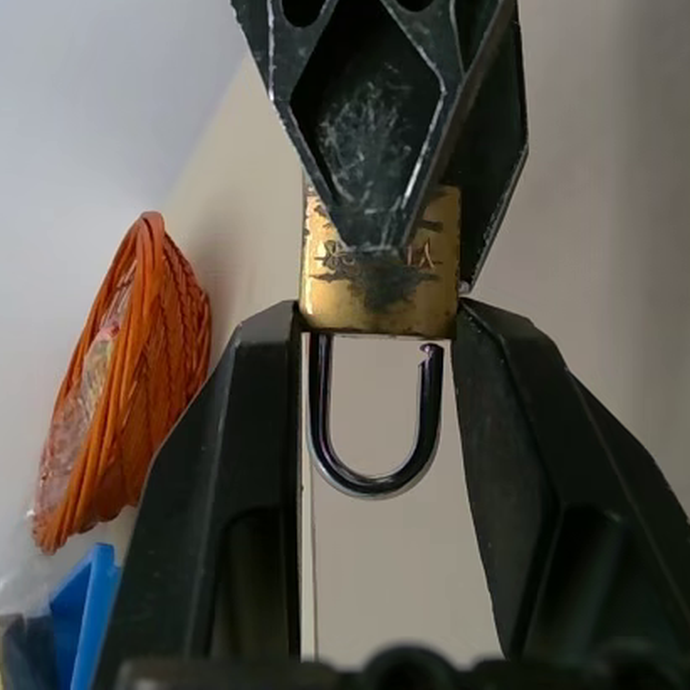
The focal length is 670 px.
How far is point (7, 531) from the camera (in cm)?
58.5
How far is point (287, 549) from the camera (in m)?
0.066
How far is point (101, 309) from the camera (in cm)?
65.3
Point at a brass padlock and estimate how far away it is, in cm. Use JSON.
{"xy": [402, 294], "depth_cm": 9.3}
